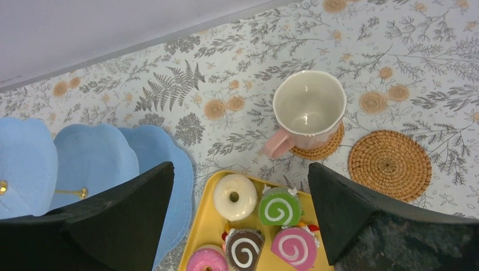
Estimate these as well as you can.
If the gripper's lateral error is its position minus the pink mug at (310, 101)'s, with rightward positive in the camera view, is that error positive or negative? negative
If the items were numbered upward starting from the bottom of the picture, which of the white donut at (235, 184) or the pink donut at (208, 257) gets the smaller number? the pink donut
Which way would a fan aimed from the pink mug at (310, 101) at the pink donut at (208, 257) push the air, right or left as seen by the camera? left
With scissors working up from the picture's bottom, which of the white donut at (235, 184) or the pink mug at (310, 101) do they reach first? the white donut
